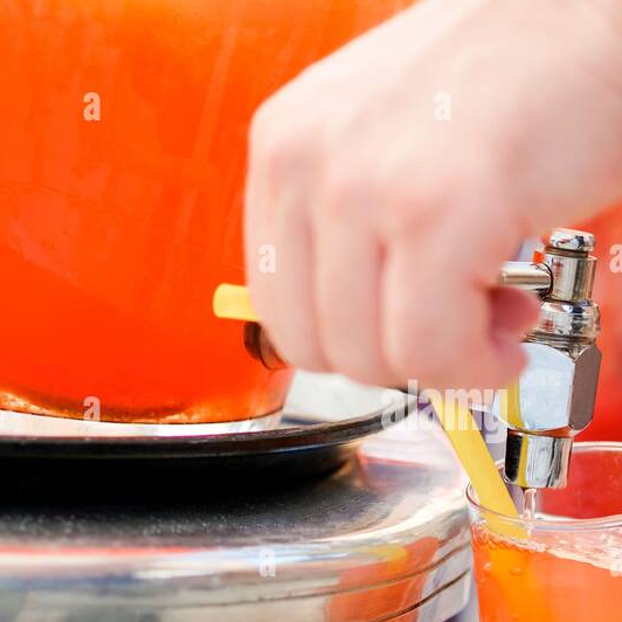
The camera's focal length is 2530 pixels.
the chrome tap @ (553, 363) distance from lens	0.608 m
